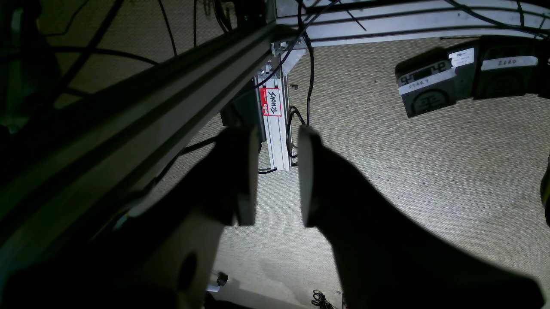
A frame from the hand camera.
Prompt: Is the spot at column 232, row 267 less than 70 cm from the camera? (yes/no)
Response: no

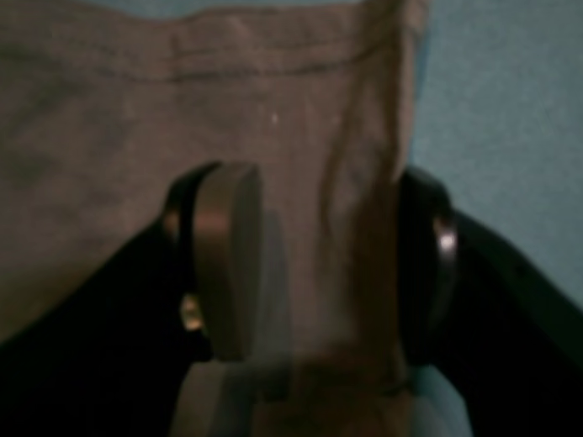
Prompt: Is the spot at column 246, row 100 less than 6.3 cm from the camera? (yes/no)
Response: no

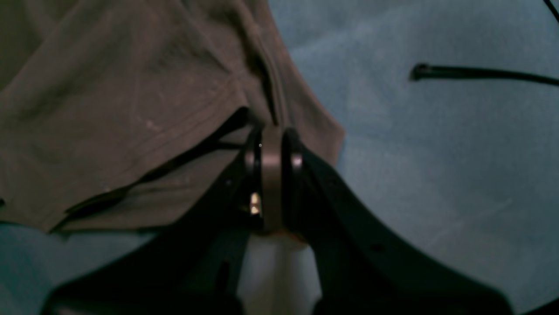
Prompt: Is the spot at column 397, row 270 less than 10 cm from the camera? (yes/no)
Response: yes

